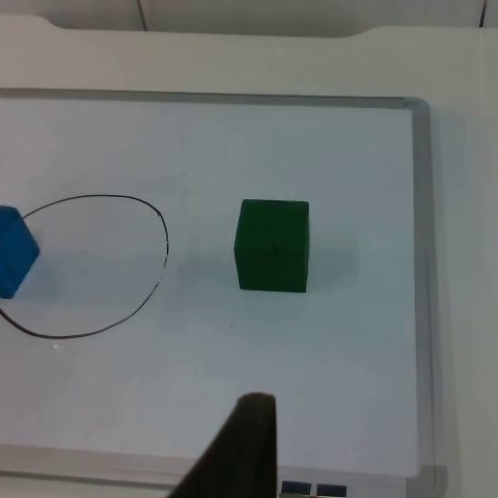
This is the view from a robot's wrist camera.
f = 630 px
> How far is it from the blue cube located at (5, 249) over to the circle located at (94, 274) (cm)? No need to be exact. Reply in plain English.
The distance is about 6 centimeters.
> Please tell me the depth of the blue cube located at (5, 249) as seen from the camera. In cm, please. No need to be exact. Reply in plain English.
It's about 45 centimeters away.
> Give your best guess for how wide the green cube located at (273, 227) is. In cm, please. No need to be exact. Reply in plain English.
The green cube located at (273, 227): about 5 centimeters.
